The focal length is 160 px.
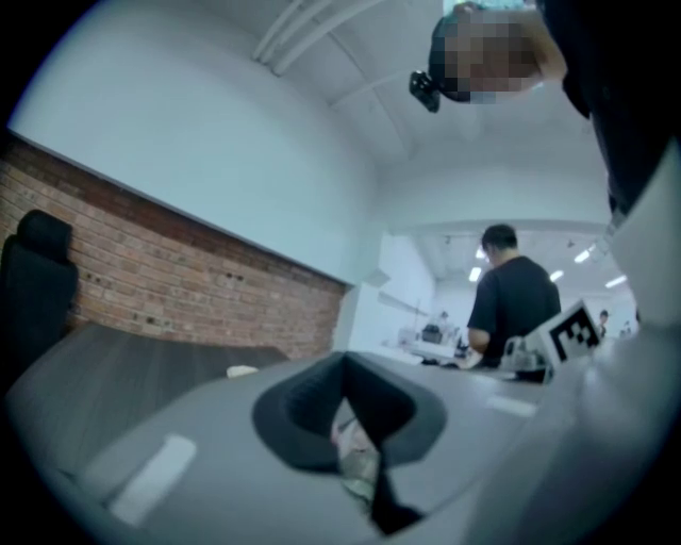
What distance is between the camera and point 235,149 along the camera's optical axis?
0.672m

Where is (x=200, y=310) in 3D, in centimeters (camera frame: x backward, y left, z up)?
(-71.0, 78.1, -20.2)

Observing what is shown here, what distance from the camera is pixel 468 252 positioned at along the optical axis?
3.489 m

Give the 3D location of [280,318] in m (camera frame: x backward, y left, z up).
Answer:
(-1.115, 0.449, -0.331)

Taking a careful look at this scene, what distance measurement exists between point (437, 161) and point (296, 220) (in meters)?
1.772

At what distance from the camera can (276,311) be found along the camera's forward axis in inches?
42.78

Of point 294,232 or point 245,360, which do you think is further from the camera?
point 294,232

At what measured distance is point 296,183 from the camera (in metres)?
1.013

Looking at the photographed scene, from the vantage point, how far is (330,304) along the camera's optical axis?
1522 mm

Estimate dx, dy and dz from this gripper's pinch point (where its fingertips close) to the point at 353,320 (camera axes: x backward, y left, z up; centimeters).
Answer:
(-140.7, -11.2, -40.4)

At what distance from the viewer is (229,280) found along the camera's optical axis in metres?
0.839

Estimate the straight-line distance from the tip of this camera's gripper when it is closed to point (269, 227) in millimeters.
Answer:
963

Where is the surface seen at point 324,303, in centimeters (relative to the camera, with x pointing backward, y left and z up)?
(-145.9, 16.1, -27.8)

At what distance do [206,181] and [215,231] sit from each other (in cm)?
28.0

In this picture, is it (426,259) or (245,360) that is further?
(426,259)

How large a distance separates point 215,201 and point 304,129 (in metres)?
0.933

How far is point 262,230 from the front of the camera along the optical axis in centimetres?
86.3

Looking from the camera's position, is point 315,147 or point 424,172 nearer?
point 315,147

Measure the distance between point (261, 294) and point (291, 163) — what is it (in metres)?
0.929

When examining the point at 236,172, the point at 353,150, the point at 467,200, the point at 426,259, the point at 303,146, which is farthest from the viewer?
the point at 426,259

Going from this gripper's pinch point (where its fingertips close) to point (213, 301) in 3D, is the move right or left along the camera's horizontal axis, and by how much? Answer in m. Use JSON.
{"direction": "left", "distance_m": 0.740}

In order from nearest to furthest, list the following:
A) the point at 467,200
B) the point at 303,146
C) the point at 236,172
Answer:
the point at 236,172 < the point at 303,146 < the point at 467,200

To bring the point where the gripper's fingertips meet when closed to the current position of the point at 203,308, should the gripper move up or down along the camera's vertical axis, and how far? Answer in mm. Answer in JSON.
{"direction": "down", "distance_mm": 139}

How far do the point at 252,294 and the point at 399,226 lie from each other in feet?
4.863

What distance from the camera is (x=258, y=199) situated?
32.41 inches

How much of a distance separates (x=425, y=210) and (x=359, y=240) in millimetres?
747

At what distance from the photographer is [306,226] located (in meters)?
1.112
